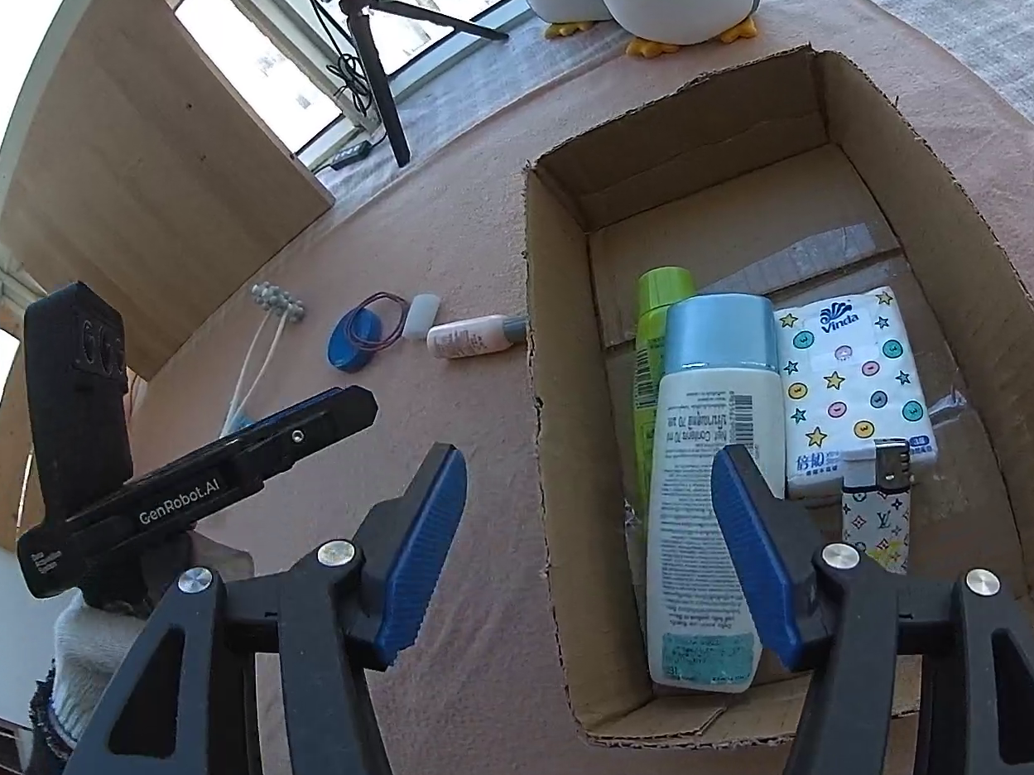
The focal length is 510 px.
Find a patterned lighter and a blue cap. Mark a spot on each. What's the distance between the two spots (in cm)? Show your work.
Patterned lighter: pixel (875, 485), depth: about 13.6 cm
Blue cap: pixel (714, 328), depth: about 18.0 cm
Difference across the image: about 6.6 cm
Depth difference = 18.0 - 13.6 = 4.4 cm
Straight-line distance = sqrt(difference across the image^2 + depth difference^2) = sqrt(6.6^2 + 4.4^2) = 7.9 cm
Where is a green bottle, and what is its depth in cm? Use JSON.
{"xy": [664, 287], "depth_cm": 22.0}
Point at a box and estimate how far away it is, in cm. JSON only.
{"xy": [779, 152], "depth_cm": 25.4}
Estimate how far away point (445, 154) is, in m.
0.434
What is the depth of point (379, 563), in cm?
7.2
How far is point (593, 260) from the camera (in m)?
0.283
